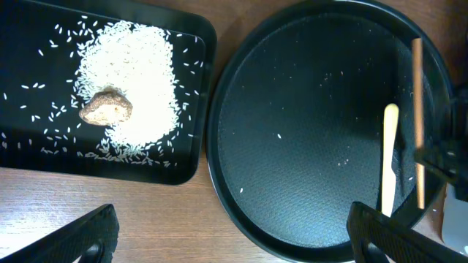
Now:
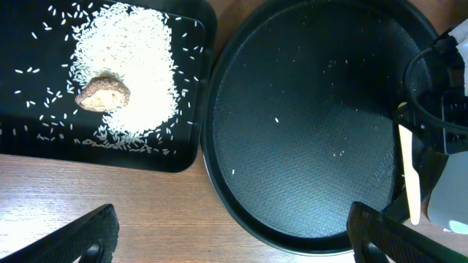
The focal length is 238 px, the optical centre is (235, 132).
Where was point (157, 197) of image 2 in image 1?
[158, 209]
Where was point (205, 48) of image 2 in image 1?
[206, 63]
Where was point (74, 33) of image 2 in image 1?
[79, 50]
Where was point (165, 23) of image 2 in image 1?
[167, 40]
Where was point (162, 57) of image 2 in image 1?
[164, 72]
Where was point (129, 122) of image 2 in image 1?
[131, 135]
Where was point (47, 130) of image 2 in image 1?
[51, 143]
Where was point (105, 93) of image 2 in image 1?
[108, 107]
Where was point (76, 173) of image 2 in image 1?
[78, 186]
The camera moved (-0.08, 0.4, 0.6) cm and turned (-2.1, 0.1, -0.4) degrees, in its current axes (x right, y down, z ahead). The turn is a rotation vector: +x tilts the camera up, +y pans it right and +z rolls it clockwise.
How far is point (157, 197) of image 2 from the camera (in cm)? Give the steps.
In image 1: (158, 209)
Lens distortion: small
Without the rotation = (158, 209) rotated by (2.1, -0.1, 0.4) degrees = (158, 199)
Disparity in y = 199 − 197 = 2 px, too small to triangulate
Depth by eye ≈ 30.2 cm
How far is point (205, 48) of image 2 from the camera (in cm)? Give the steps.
In image 1: (206, 63)
Lens distortion: small
Without the rotation = (206, 63) rotated by (2.1, -0.1, 0.4) degrees = (206, 53)
Disparity in y = 53 − 48 = 5 px, too small to triangulate
Depth by eye ≈ 28.3 cm
